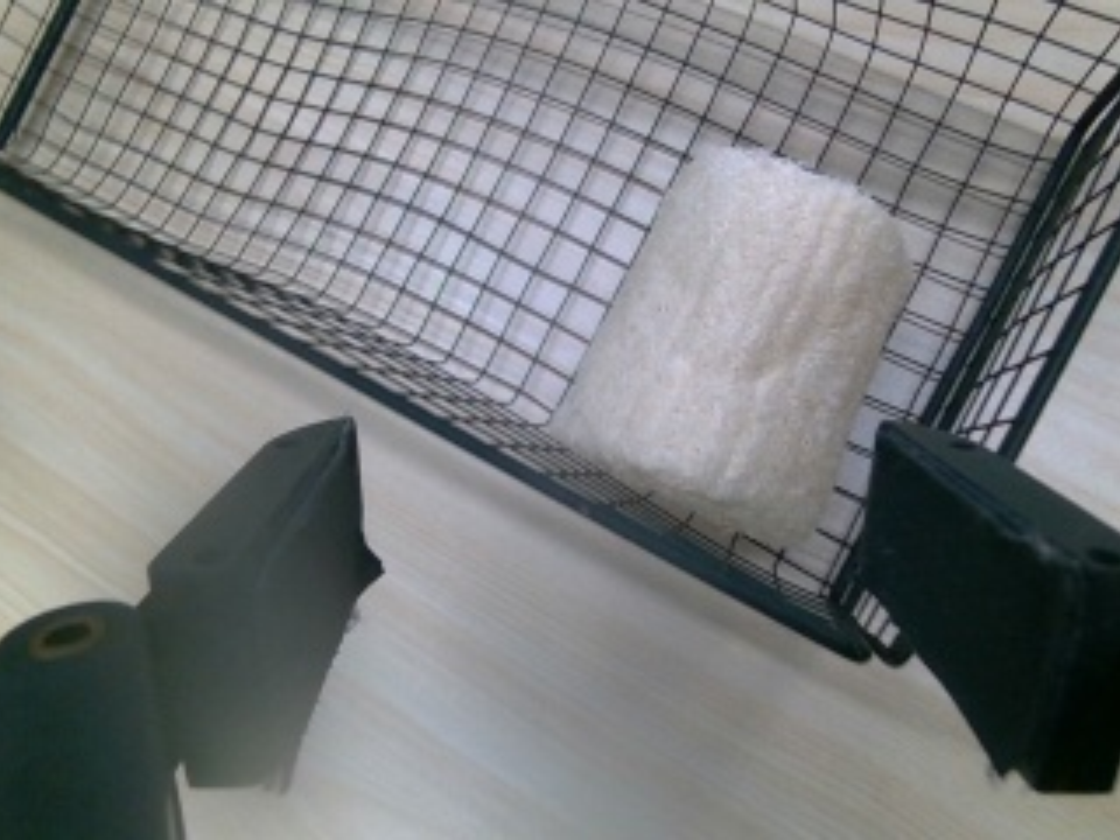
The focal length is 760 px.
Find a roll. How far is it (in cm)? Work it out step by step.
Location: (743, 369)
Endpoints: (666, 506), (834, 179)
Size in pixels = √((834 − 666)² + (506 − 179)²) = 368 px
Real size ≈ 7.8 cm
Depth = focal length × real size / size in pixels = 760 × 7.8 / 368 = 16.1 cm
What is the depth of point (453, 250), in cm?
25.1
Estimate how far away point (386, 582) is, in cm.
24.2
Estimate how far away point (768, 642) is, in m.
0.209
